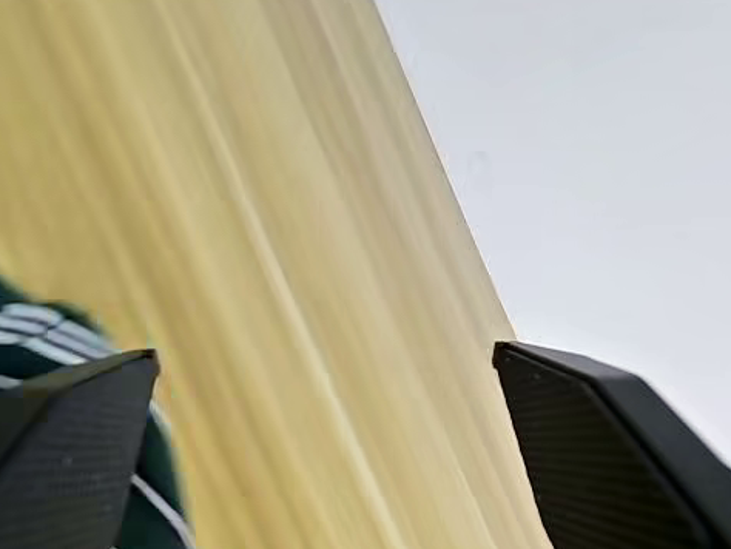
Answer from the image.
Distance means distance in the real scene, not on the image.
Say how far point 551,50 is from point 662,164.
Around 15.0 centimetres.
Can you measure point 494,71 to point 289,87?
Around 25.5 centimetres, point to point.
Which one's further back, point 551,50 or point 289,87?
point 551,50
